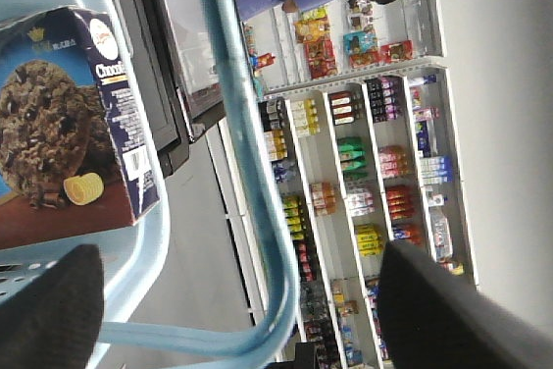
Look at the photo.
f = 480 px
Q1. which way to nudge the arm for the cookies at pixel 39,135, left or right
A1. left

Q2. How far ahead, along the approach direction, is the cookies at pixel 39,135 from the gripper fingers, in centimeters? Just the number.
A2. 16.0

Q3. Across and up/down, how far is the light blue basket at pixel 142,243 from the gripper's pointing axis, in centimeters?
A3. left by 6.2, down by 9.3

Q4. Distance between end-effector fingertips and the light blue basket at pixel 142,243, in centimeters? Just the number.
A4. 19.7

